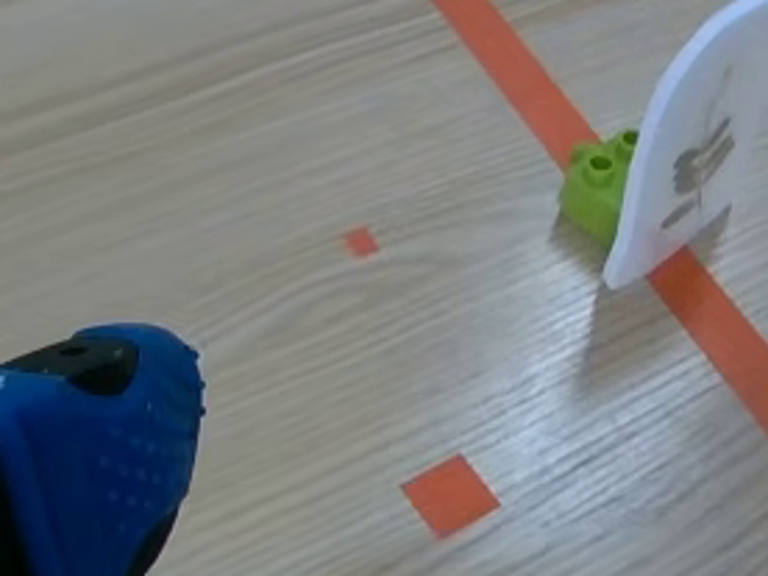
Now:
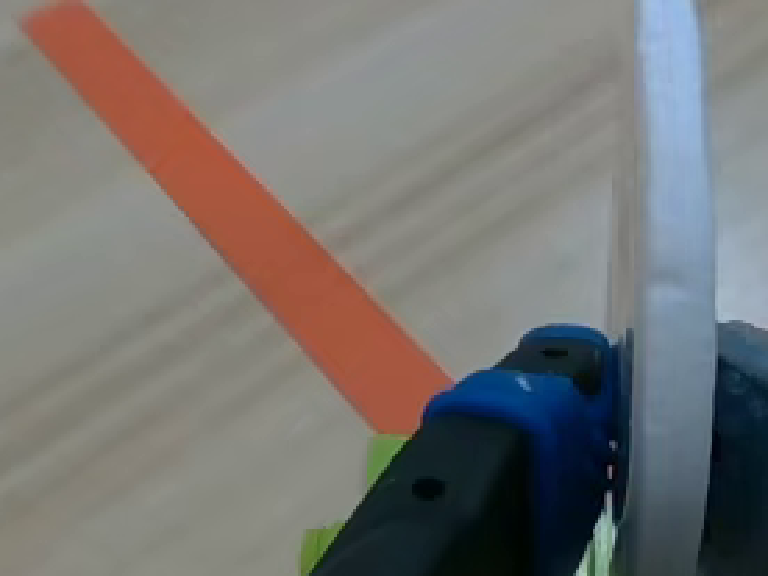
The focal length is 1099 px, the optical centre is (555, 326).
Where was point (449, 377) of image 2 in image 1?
[549, 77]
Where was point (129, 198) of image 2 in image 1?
out of view
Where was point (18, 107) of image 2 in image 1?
out of view
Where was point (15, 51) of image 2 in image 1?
out of view
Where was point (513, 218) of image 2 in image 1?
out of view
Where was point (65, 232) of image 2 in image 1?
out of view
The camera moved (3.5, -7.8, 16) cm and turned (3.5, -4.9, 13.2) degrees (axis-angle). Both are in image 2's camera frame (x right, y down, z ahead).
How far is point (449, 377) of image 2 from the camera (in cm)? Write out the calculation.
Same point in image 1: (549, 77)
Lens distortion: small
Corrected for the turn = (549, 77) rotated by (-3.5, 4.9, -13.2) degrees = (593, 143)
Shift in y = 143 − 377 = -234 px
Pixels from centre = 143 − 326 = -183 px
Depth = (focal length × move down − pixels from centre × move ahead) ÷ shift = (1099 × (-7.8) − (-183) × 16) ÷ (-234) = (-8572.2 − (-2928)) ÷ (-234) = -5644.2 ÷ (-234) = 24.1 cm
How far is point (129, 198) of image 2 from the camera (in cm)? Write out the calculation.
Same point in image 1: out of view, so can't triangulate
Estimated depth ≈ 27.3 cm
